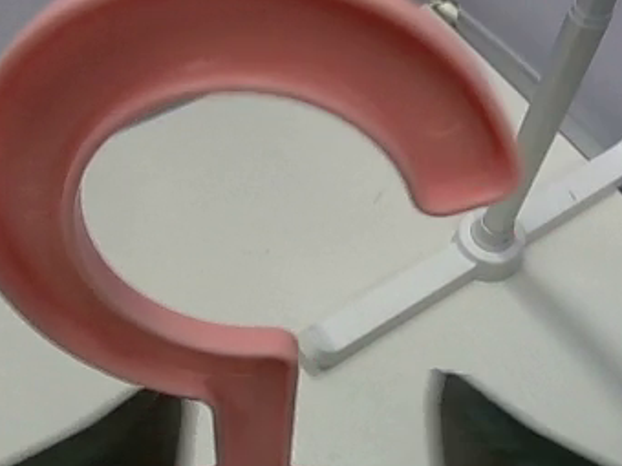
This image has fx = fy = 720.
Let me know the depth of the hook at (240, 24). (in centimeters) 6.8 centimeters
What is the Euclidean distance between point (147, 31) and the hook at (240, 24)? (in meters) 0.009 meters
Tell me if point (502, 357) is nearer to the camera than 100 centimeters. yes
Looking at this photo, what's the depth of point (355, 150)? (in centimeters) 68.4 centimeters
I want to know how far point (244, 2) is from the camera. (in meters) 0.066 meters
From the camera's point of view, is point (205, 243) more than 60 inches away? no
